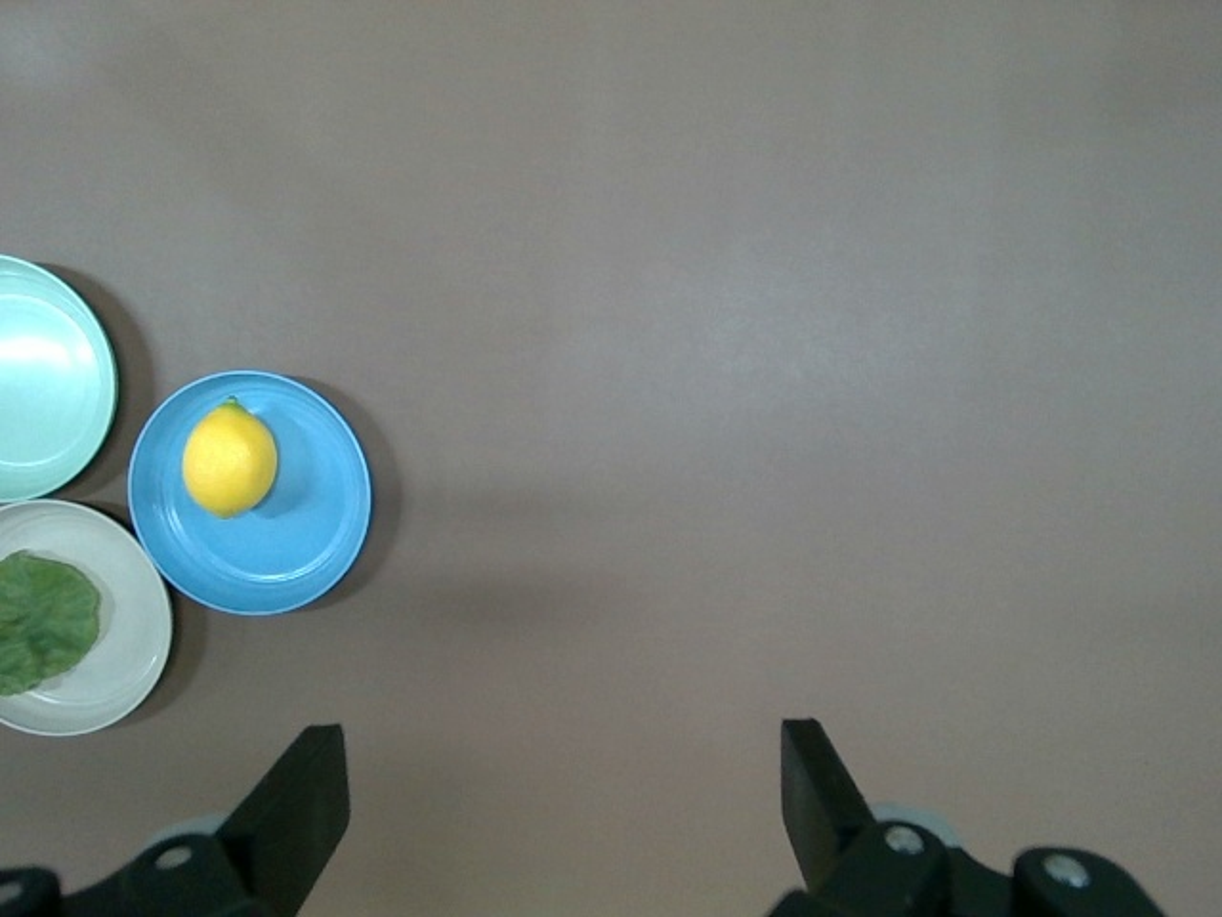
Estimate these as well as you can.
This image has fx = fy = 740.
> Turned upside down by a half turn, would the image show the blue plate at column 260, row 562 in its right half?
Yes.
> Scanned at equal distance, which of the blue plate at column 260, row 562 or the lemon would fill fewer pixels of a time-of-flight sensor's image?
The lemon.
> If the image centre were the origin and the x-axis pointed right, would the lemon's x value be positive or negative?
Negative.
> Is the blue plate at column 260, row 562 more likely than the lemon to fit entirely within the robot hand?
No.
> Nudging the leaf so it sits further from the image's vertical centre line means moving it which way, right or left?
Left.
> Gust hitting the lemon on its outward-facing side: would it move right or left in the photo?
Right.
